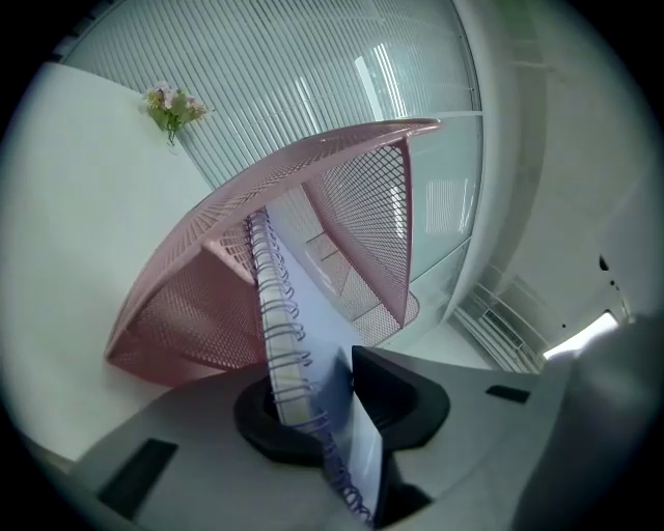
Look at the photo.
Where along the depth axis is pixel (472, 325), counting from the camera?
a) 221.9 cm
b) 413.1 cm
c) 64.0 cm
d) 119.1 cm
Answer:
a) 221.9 cm
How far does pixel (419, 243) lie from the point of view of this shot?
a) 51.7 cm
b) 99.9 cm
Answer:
b) 99.9 cm
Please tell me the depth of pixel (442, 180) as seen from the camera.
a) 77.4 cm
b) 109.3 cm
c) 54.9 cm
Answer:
a) 77.4 cm
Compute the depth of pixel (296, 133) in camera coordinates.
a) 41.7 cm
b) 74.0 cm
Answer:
a) 41.7 cm
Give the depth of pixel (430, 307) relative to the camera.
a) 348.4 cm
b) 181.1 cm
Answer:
b) 181.1 cm
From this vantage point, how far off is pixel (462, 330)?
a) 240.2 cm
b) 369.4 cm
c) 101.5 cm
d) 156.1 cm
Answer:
a) 240.2 cm
